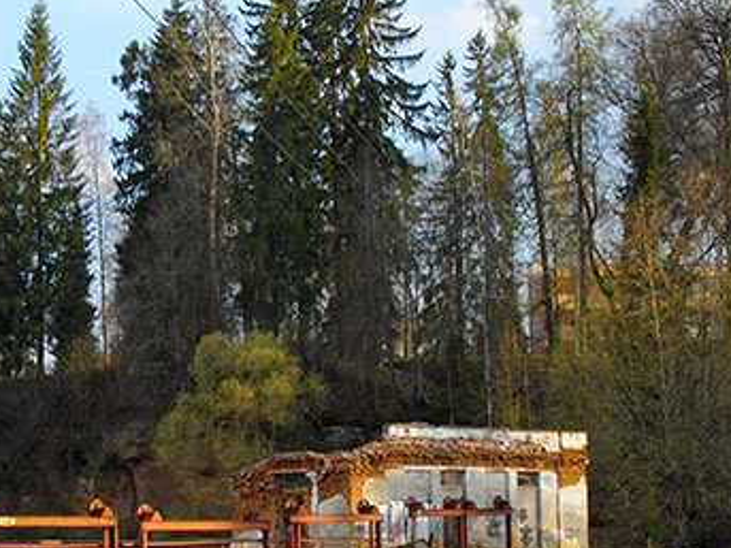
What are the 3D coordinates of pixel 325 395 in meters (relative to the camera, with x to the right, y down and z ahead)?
(-1.40, 4.17, 39.55)

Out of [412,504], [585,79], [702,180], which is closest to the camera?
[412,504]

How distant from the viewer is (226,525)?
2265 cm

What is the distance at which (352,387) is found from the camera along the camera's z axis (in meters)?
43.7

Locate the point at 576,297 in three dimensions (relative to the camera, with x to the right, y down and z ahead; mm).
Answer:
(7793, 944, 44066)

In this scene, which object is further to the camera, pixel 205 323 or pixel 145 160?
pixel 145 160

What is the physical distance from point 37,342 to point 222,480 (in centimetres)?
1478

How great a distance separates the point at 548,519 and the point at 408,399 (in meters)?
12.0

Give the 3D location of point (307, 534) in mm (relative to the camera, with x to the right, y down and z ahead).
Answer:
(-1415, 6417, 28113)

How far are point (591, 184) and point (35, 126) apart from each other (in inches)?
942

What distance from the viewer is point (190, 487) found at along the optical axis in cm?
3969

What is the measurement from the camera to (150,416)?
4395 cm

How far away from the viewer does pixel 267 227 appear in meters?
45.5

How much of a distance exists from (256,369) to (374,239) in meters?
9.45

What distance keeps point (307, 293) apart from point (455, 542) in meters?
17.3

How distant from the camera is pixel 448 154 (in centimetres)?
4323

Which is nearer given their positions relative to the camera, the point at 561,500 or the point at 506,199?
the point at 561,500

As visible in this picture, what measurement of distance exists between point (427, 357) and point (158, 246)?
11.2 meters

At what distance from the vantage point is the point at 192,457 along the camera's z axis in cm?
3805

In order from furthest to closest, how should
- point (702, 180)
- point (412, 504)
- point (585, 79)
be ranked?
point (585, 79) → point (702, 180) → point (412, 504)

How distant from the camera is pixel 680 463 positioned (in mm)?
33793

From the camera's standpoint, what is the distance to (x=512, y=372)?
41.1 meters

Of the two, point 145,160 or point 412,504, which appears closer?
point 412,504
